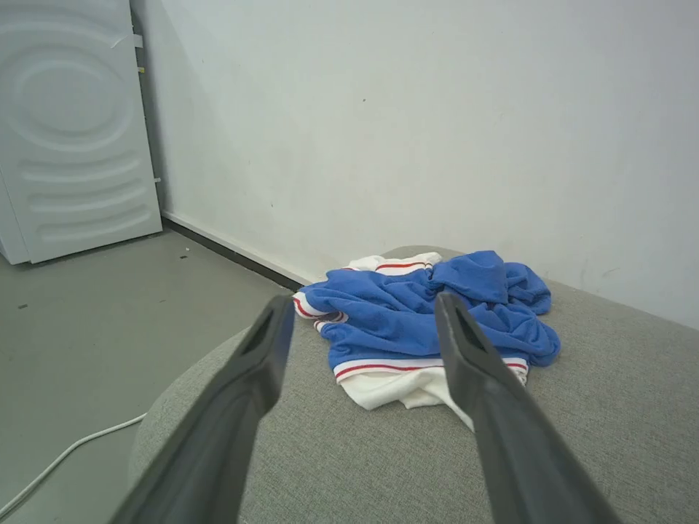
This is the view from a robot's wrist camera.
(1) What is the depth value of the surface at (188, 135), in millimetres? Don't use digits.
Solution: one thousand two hundred twelve millimetres
(2) What is the depth value of the surface at (8, 400), in millimetres? Don't use digits.
Solution: seven hundred thirty-six millimetres
(3) What is the depth value of the surface at (494, 315), in millimetres? Don't use digits.
Solution: three hundred forty-one millimetres
(4) What is the depth value of the surface at (676, 252), in millimetres? Don't use digits.
Solution: five hundred eleven millimetres
